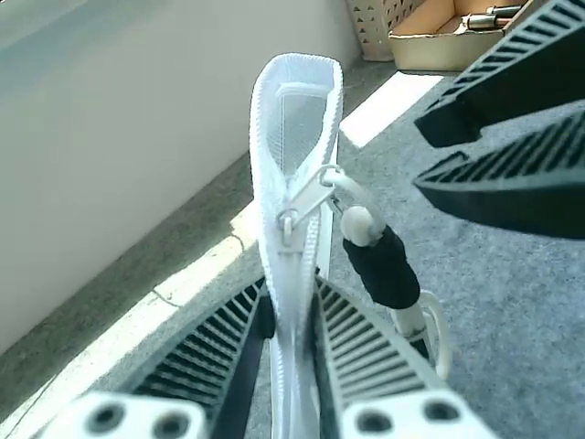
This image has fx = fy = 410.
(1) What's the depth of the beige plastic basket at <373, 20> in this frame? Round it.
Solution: 0.59 m.
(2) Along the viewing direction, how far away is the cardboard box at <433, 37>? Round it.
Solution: 0.52 m.
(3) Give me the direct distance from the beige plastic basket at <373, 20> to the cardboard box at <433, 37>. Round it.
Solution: 0.11 m.
